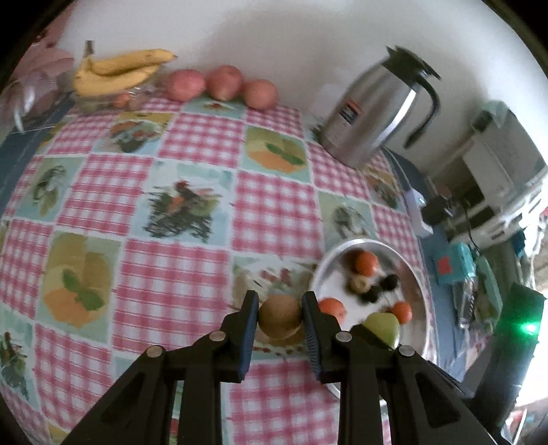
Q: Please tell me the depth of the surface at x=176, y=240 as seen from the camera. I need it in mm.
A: 215 mm
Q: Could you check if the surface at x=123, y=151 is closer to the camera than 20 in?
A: Yes
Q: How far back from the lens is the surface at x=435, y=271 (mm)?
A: 372 mm
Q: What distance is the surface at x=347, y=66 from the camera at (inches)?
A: 12.8 in
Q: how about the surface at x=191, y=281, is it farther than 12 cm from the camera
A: Yes
